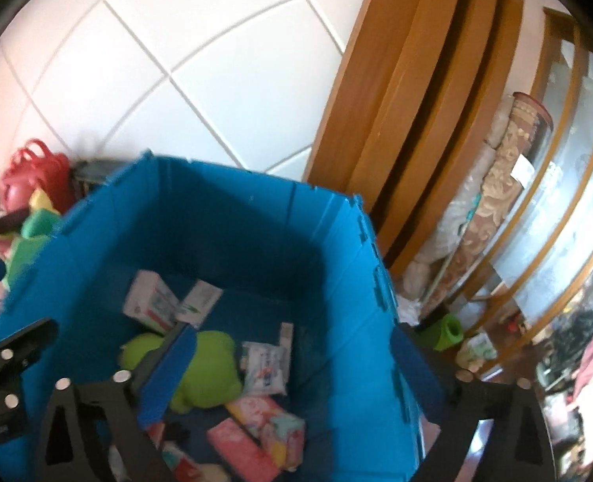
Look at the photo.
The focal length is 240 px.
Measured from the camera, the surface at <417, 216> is 0.730m away.
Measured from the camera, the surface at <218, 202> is 0.420m away.
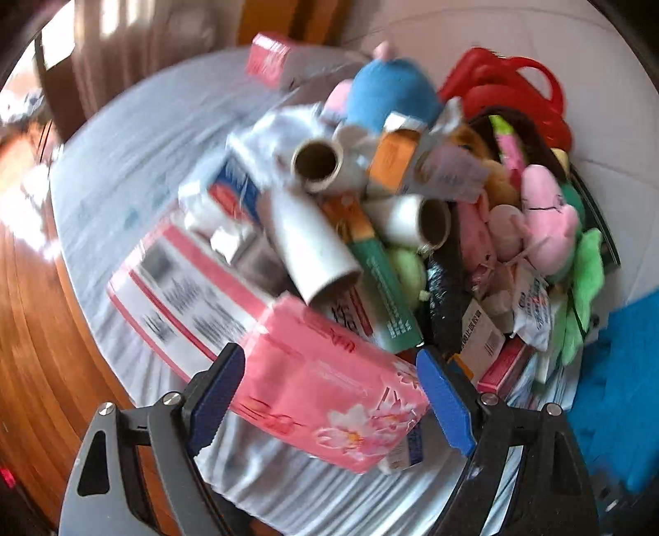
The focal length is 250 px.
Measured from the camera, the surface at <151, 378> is 0.151m away.
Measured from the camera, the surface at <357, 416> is 0.132m away.
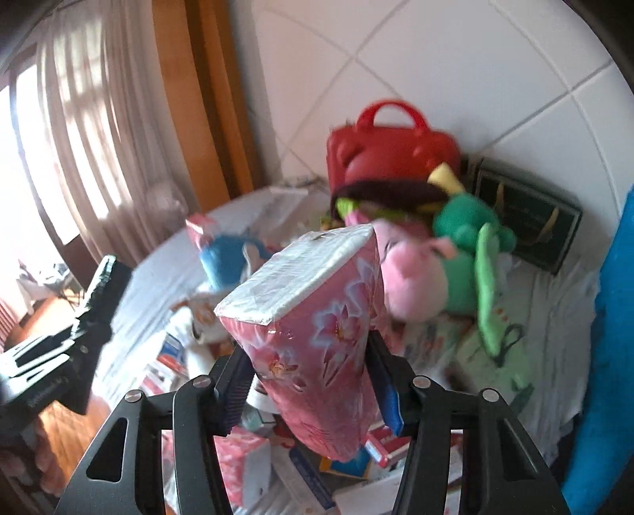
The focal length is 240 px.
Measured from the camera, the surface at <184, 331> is 0.311m away.
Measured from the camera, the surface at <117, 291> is 0.159m away.
